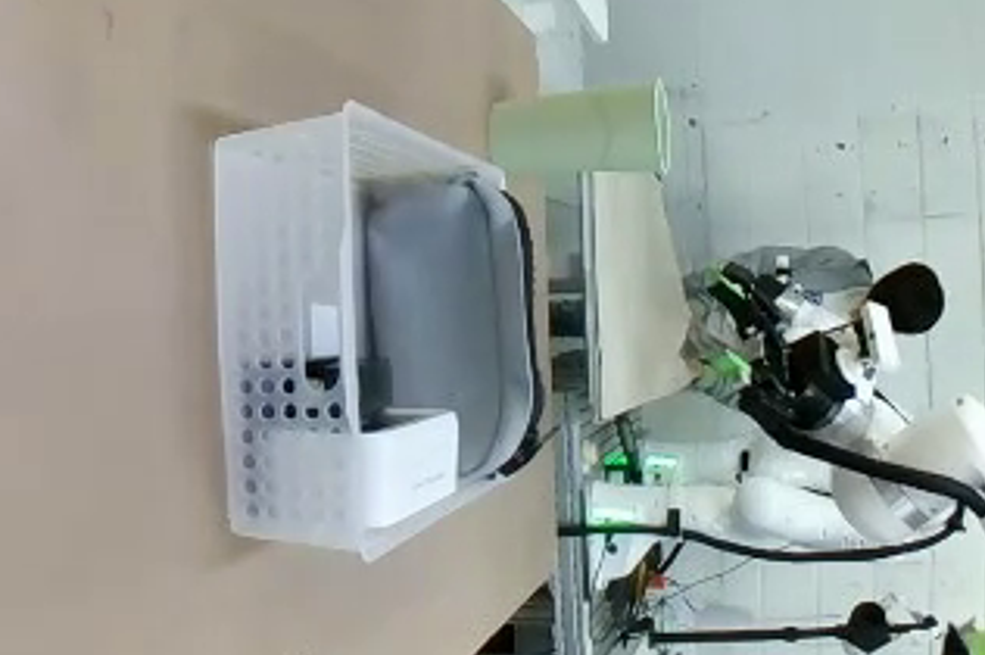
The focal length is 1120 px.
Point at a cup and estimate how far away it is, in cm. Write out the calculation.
Position in the image: (587, 129)
Edge pixels: (579, 91), (582, 172)
Apparent span = √((582 - 579)² + (172 - 91)²) = 81 px
True span ≈ 7.6 cm
Depth = focal length · true span / apparent span = 1120 · 7.6 / 81 = 105.1 cm
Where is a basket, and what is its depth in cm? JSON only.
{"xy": [269, 316], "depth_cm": 52.1}
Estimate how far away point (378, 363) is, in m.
0.705
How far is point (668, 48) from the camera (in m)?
4.211
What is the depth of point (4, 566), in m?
0.369
